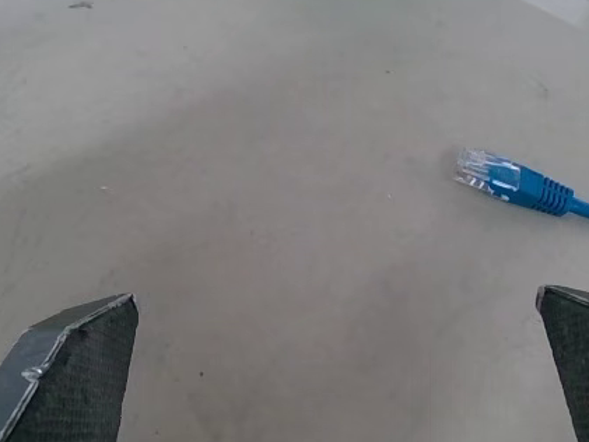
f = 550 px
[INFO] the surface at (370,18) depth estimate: 24.6 cm.
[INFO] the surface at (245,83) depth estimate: 20.4 cm.
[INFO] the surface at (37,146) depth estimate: 17.1 cm.
